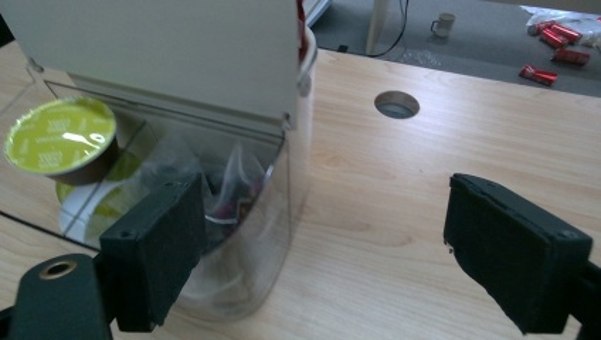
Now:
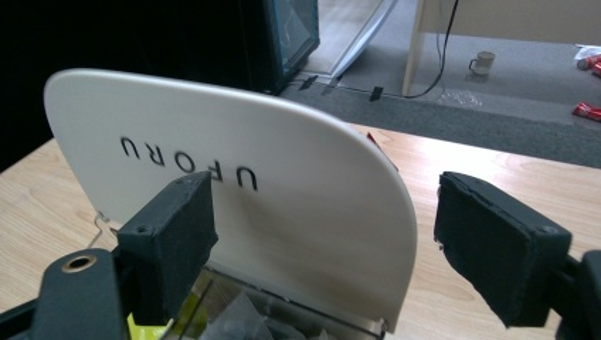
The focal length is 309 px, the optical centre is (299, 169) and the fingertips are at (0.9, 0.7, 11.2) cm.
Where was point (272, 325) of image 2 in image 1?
[204, 165]
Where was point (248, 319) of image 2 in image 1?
[179, 160]
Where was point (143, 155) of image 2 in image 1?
out of view
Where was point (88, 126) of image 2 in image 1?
out of view
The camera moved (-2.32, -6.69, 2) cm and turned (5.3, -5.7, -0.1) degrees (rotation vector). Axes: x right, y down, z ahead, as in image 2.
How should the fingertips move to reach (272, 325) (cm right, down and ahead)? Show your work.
Match in image 1: (204, 165)
Lens distortion: small
With the camera's turn undone = (204, 165) rotated by (-5.3, 5.7, 0.1) degrees = (237, 193)
Parallax in y = 193 - 325 = -132 px
Pixels from centre = 193 - 169 = 24 px
Depth = (focal length * move down - pixels from centre * move ahead) / parallax = (309 * (-6.69) - 24 * 2) / (-132) = (-2067.21 - 48) / (-132) = -2115.21 / (-132) = 16.0 cm
Right of the camera = (x - centre x) * depth / focal length = (272 - 299) * 16.0 / 309 = -1.4 cm
Down from the camera = (y - centre y) * depth / focal length = (325 - 169) * 16.0 / 309 = 8.1 cm
Offset = (right, down, depth) - fingertips = (-1.4, 8.1, 16.0) - (0.9, 0.7, 11.2) = (-2.3, 7.4, 4.8) cm
If I closed now, would that point be between the fingertips? no
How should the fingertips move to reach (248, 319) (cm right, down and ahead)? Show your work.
Match in image 1: (179, 160)
Lens distortion: small
With the camera's turn undone = (179, 160) rotated by (-5.3, 5.7, 0.1) degrees = (213, 188)
Parallax in y = 188 - 319 = -131 px
Pixels from centre = 188 - 169 = 19 px
Depth = (focal length * move down - pixels from centre * move ahead) / parallax = (309 * (-6.69) - 19 * 2) / (-131) = (-2067.21 - 38) / (-131) = -2105.21 / (-131) = 16.1 cm
Right of the camera = (x - centre x) * depth / focal length = (248 - 299) * 16.1 / 309 = -2.7 cm
Down from the camera = (y - centre y) * depth / focal length = (319 - 169) * 16.1 / 309 = 7.8 cm
Offset = (right, down, depth) - fingertips = (-2.7, 7.8, 16.1) - (0.9, 0.7, 11.2) = (-3.6, 7.1, 4.9) cm
If I closed now, would that point be between the fingertips? no
